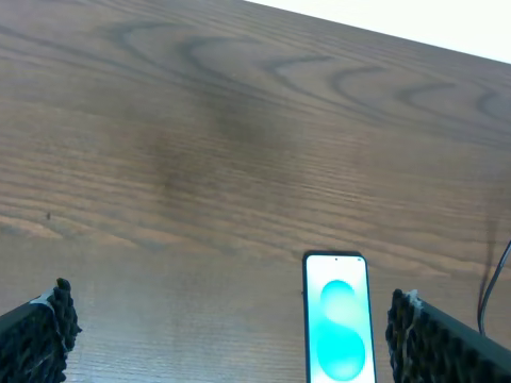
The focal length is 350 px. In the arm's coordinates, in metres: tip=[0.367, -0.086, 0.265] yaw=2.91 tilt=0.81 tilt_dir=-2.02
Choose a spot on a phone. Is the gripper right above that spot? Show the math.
Phone: pixel (338, 325)
Going straight down, the gripper lands at: (173, 309)
Gap right in the picture ≈ 0.175 m
Gap up in the picture ≈ -0.015 m
Picture right, in the arm's axes = (cos(yaw), sin(yaw)) = (cos(2.91), sin(2.91)) = (-0.973, 0.230)
Picture up, in the arm's axes = (-sin(yaw), cos(yaw)) = (-0.230, -0.973)
Move = gap right * picture right + gap up * picture up = 0.175 * (-0.973, 0.230) + (-0.015) * (-0.230, -0.973) = (-0.167, 0.055) m
Target = tip + move = (0.367, -0.086) + (-0.167, 0.055) = (0.200, -0.031) m
Distance to move = sqrt((-0.167)^2 + 0.055^2) = 0.176 m
Lined up (within 0.02 m)? 0.176 >= 0.02, so no
